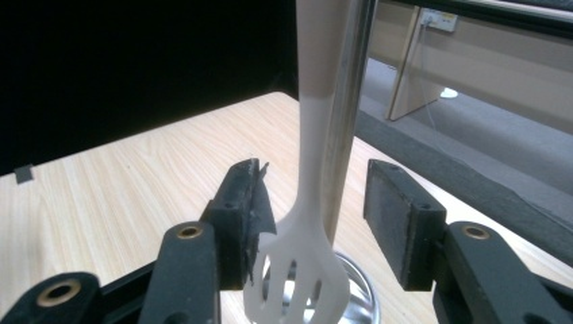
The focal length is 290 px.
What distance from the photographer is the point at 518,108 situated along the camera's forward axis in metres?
1.479

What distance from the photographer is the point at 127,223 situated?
1.360 feet

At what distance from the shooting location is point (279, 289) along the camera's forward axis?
0.655ft

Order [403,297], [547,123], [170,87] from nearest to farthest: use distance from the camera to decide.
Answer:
[403,297], [170,87], [547,123]

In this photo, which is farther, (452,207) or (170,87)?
(170,87)

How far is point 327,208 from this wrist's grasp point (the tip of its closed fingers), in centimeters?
11.1

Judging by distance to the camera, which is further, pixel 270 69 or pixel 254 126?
pixel 270 69

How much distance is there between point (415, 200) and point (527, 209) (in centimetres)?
185.3

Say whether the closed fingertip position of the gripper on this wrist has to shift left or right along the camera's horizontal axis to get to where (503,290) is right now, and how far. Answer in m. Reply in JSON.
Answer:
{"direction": "right", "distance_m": 0.029}

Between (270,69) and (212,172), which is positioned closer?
(212,172)

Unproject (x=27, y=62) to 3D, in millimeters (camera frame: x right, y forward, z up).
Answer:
(-517, 584, 198)

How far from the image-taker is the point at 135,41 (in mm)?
661

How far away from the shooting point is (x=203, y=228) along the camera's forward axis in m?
0.070

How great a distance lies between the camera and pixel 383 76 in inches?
96.33

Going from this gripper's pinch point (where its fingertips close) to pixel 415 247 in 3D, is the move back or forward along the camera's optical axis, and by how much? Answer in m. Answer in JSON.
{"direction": "back", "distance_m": 0.037}

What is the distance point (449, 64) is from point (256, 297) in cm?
182.3

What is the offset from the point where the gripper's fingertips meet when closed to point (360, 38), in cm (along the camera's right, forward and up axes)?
(2.9, 3.6, 6.9)

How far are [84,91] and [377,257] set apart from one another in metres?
0.695

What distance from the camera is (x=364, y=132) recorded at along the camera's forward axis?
196.3cm

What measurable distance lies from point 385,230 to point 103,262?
39.4 centimetres

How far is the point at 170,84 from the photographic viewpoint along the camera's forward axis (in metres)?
0.743

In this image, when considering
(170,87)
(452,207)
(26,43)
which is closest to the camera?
(452,207)

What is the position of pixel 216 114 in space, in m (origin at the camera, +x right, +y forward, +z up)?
(-0.154, 0.657, 0.107)

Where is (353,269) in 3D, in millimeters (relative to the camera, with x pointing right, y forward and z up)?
(84, 364, -134)

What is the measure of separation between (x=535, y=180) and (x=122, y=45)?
6.787ft

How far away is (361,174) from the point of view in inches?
20.36

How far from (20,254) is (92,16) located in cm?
48.4
